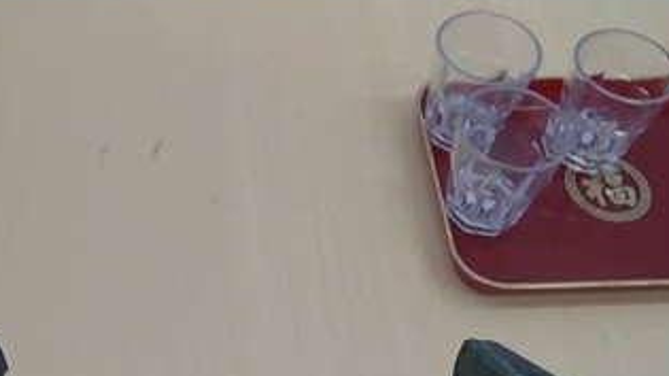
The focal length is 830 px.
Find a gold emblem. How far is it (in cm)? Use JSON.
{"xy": [619, 196], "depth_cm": 52.5}
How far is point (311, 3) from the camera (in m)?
0.615
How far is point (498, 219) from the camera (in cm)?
49.2
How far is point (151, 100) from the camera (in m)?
0.551
